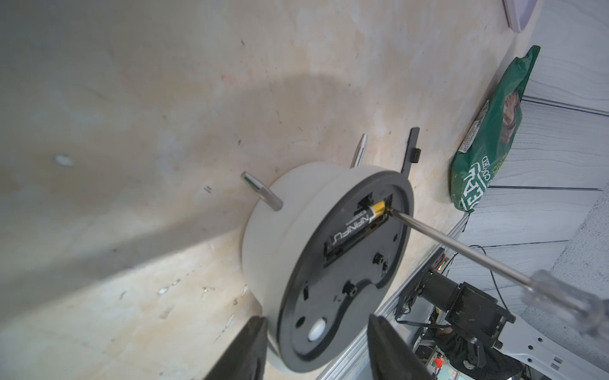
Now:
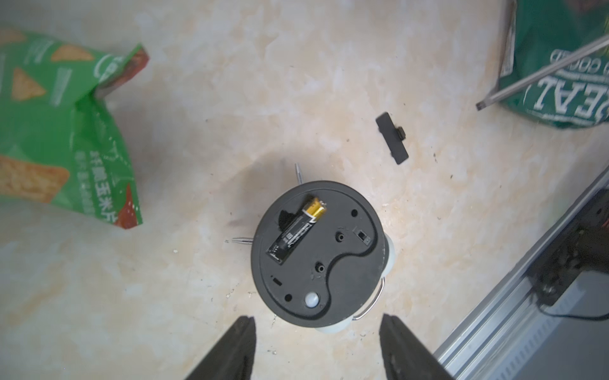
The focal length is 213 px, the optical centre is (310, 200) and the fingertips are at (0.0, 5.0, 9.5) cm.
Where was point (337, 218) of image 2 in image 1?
[386, 236]
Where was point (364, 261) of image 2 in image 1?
[375, 295]
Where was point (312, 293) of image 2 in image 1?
[321, 321]
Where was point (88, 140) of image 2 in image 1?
out of view
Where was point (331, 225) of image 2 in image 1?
[379, 242]
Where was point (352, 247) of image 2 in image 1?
[375, 274]
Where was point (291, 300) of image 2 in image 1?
[300, 326]
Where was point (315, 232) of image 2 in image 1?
[367, 244]
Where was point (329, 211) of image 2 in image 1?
[387, 225]
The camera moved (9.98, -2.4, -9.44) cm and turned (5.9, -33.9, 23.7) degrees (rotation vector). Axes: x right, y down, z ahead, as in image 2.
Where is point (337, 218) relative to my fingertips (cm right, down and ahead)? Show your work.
Same point in image 1: (386, 236)
Lens distortion: small
With the camera's turn undone = (386, 236) rotated by (-5.9, 33.9, -23.7) degrees = (622, 195)
Disparity in x = 622 − 337 = 285 px
Pixels from centre = 622 − 310 = 312 px
Depth = (focal length × move right − pixels from centre × move ahead) / disparity = (213 × 9.98 − 312 × (-9.44)) / 285 = (2125.74 − (-2945.28)) / 285 = 5071.02 / 285 = 17.8 cm
Right of the camera = (x − centre x) × depth / focal length = (337 − 310) × 17.8 / 213 = 2.3 cm
Down from the camera = (y − centre y) × depth / focal length = (218 − 200) × 17.8 / 213 = 1.5 cm
Offset = (right, down, depth) − fingertips = (2.3, 1.5, 17.8) − (0.0, 5.0, 9.5) = (2.3, -3.5, 8.3) cm
Between the fingers? no
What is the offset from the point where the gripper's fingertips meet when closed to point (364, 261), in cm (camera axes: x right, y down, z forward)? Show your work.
Same point in image 1: (375, 295)
Lens distortion: small
With the camera's turn undone = (375, 295) rotated by (-5.9, 33.9, -23.7) degrees = (661, 296)
Disparity in x = 661 − 364 = 297 px
Pixels from centre = 661 − 310 = 351 px
Depth = (focal length × move right − pixels from centre × move ahead) / disparity = (213 × 9.98 − 351 × (-9.44)) / 297 = (2125.74 − (-3313.44)) / 297 = 5439.18 / 297 = 18.3 cm
Right of the camera ≈ 4.6 cm
Down from the camera ≈ 4.9 cm
Offset = (right, down, depth) − fingertips = (4.6, 4.9, 18.3) − (0.0, 5.0, 9.5) = (4.6, -0.1, 8.8) cm
Between the fingers? no
